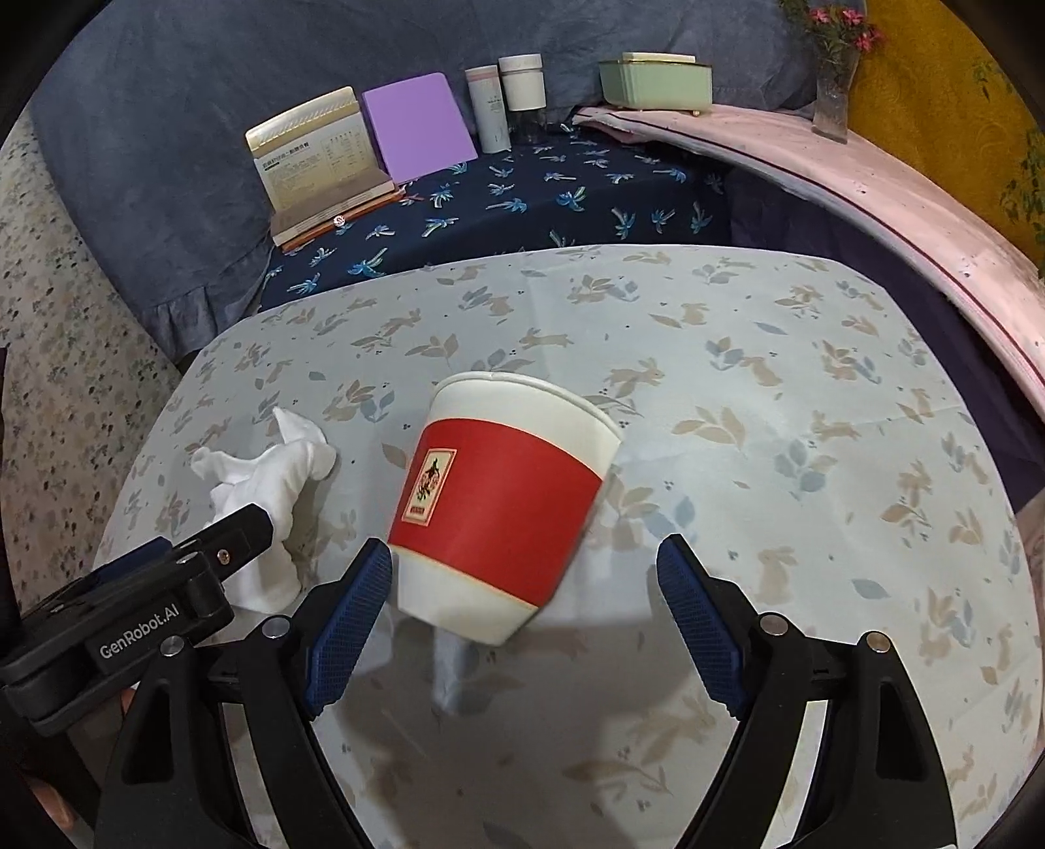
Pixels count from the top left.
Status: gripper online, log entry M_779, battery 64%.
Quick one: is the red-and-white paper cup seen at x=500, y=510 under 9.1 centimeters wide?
Yes
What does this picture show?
A gripper's open jaws reach over a table with a leaf-and-rabbit patterned cloth, where a paper cup and a crumpled white cloth sit, with books and containers in the background.
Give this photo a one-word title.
Tabletop
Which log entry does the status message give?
M_779
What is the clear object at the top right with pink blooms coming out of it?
It is a clear vase holding pink flowers.
